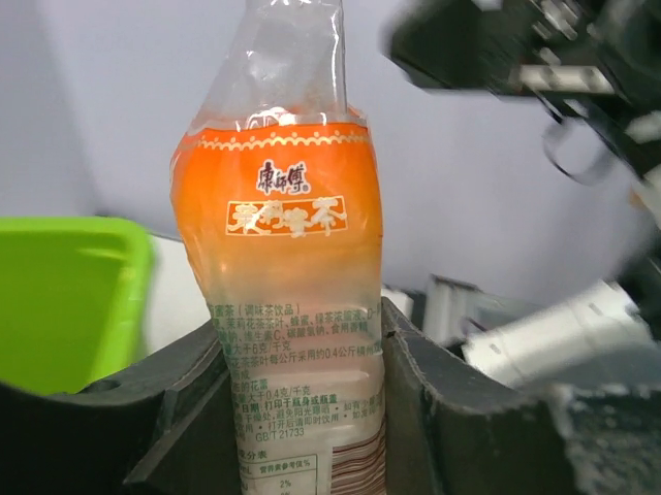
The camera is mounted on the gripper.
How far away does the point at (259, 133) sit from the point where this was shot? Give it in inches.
Roughly 3.6 inches.
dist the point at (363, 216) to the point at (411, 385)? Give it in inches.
Roughly 1.3 inches.
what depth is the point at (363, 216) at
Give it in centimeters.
Roughly 9.1 centimeters.
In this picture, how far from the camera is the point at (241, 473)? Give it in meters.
Roughly 0.101 meters.
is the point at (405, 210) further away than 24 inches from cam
Yes.
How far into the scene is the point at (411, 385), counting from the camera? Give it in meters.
Roughly 0.079 meters.
